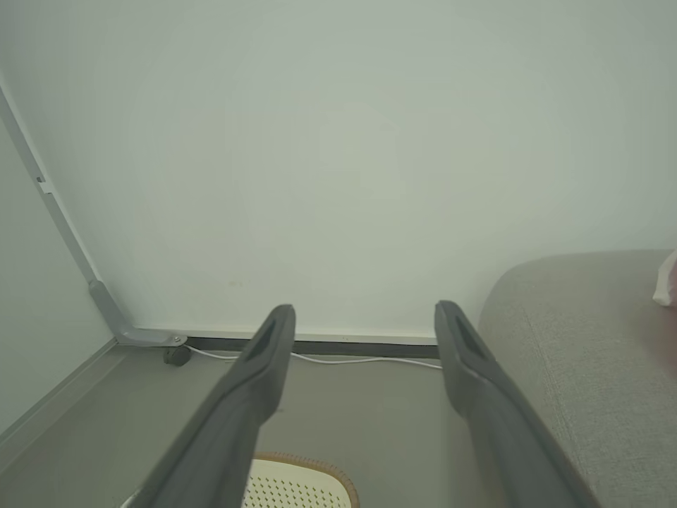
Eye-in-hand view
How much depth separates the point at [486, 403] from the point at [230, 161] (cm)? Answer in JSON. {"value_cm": 66.4}
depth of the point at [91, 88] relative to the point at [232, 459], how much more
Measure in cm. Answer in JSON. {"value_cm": 66.2}
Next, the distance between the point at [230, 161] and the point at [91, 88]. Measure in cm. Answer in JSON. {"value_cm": 30.6}
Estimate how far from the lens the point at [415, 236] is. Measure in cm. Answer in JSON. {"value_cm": 71.1}
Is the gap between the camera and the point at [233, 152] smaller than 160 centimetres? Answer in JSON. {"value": true}
